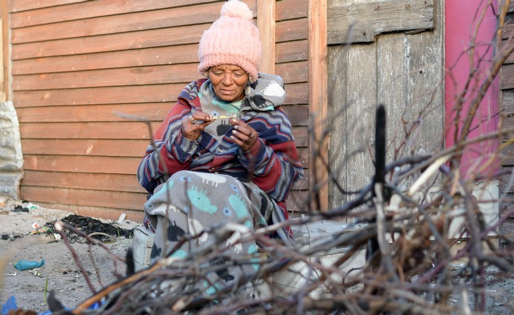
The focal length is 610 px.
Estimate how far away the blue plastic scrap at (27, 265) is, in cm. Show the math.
Edges: (13, 265), (44, 264)
Real size ≈ 20.5 cm
Size in pixels = √((44 − 13)² + (265 − 264)²) = 31 px
Depth = focal length × real size / size in pixels = 610 × 20.5 / 31 = 403.4 cm
